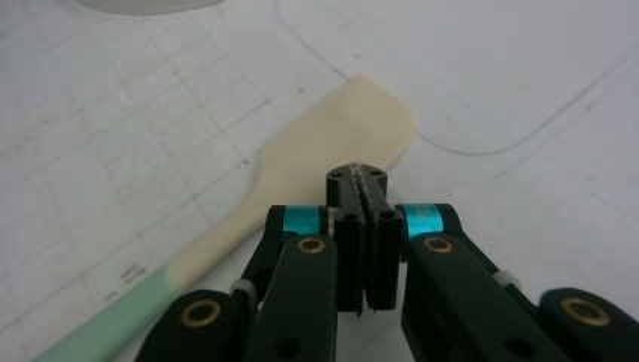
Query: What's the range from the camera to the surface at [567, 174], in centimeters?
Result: 11.0 centimeters
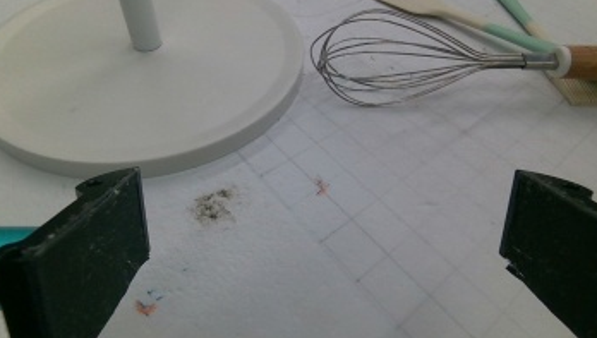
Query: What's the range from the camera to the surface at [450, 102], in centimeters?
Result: 24.4 centimeters
